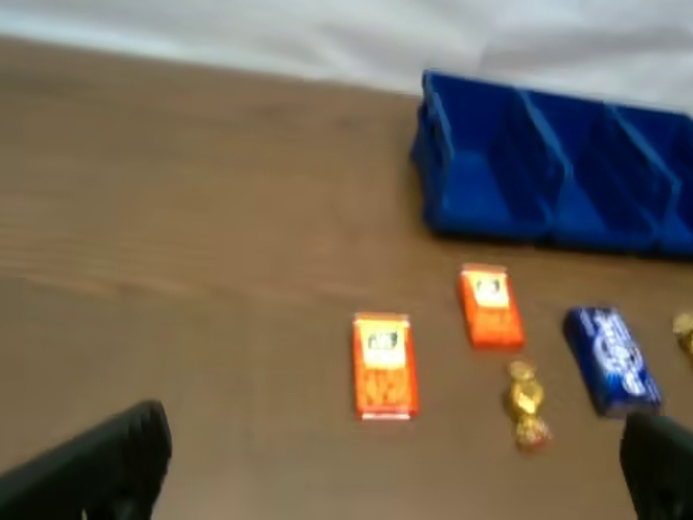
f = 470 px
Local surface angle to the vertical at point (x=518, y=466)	90°
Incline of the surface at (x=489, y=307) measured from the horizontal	1°
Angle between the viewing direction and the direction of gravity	46°
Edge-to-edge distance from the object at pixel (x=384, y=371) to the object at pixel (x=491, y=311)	2.1 inches
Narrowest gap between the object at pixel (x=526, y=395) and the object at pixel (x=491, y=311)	0.6 inches
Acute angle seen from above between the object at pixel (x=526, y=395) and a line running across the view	81°
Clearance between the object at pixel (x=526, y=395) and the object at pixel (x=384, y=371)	3.0 inches
